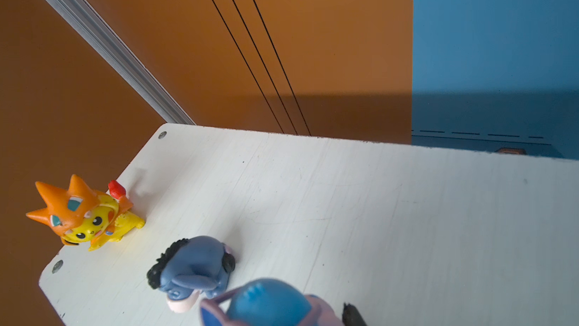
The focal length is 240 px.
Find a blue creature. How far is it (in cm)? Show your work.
Location: (195, 265)
Edge pixels: (147, 273), (234, 263)
Span in the image = √((234 - 147)² + (273 - 263)²) = 88 px
Physical span ≈ 4.7 cm
Distance from the camera = focal length × physical span / span in the image = 240 × 4.7 / 88 = 12.8 cm
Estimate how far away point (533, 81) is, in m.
0.269
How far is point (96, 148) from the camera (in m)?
0.560
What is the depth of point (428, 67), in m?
0.305
